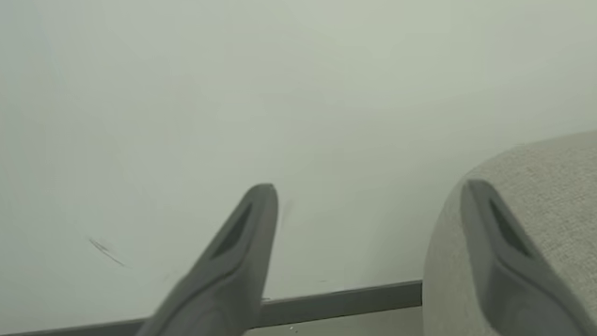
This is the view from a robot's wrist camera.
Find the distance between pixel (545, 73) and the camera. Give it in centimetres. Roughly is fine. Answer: 54 centimetres
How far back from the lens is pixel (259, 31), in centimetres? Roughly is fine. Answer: 56 centimetres
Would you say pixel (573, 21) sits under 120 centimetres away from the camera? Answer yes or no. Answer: Yes
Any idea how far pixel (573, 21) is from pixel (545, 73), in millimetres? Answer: 62 millimetres
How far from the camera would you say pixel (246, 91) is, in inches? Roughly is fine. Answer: 23 inches
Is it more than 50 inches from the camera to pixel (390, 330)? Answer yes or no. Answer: No
